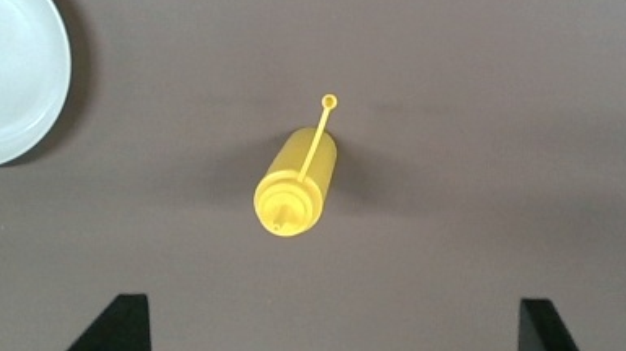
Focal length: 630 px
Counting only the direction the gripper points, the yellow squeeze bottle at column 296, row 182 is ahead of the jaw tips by 25.8cm.
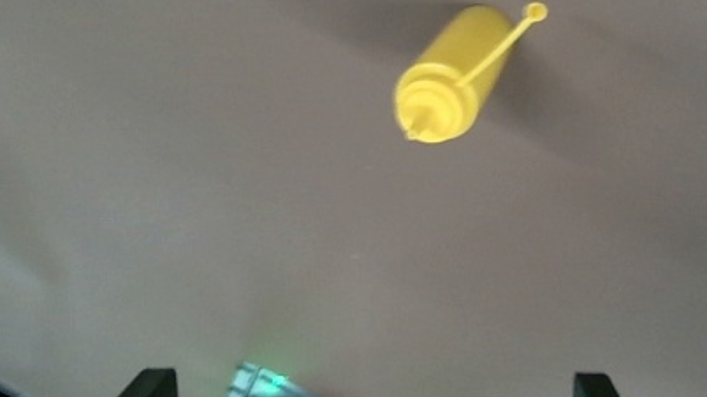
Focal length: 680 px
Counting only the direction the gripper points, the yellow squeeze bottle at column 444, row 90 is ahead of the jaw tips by 21.3cm.
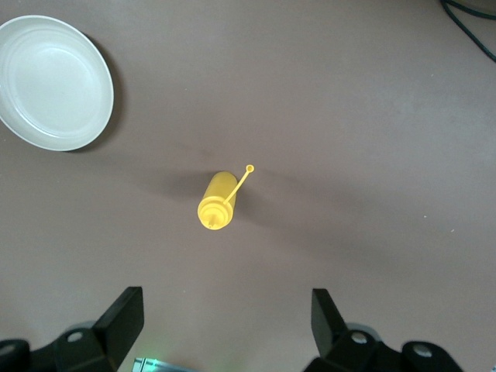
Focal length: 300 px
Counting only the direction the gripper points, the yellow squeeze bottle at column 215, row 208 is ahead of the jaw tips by 23.0cm.
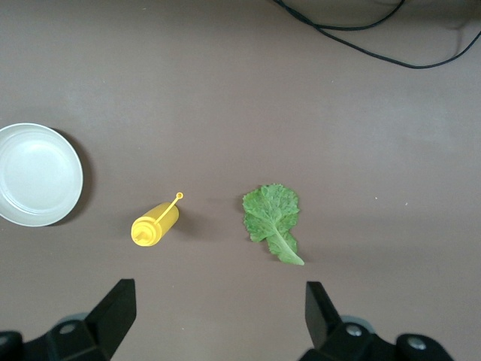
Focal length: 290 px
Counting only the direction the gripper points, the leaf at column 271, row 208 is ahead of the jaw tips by 40.4cm.
